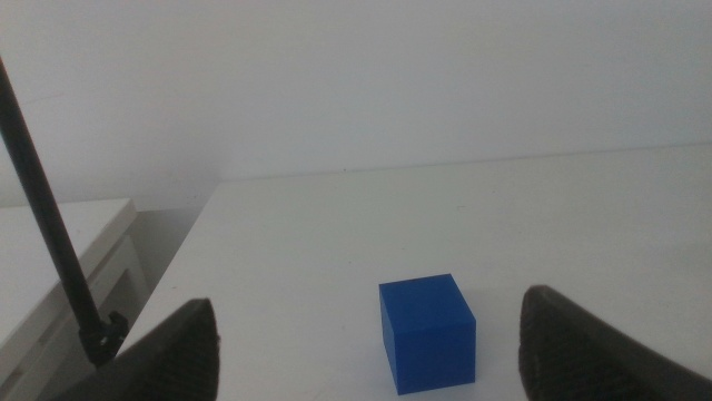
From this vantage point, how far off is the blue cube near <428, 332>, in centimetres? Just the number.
29.2
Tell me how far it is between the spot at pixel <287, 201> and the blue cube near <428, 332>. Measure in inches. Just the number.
13.4
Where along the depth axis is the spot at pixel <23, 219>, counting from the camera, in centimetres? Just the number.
62.2
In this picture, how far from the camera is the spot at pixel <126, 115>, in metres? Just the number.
0.629
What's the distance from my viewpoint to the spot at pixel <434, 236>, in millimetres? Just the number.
489
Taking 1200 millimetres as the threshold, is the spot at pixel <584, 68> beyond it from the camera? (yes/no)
No
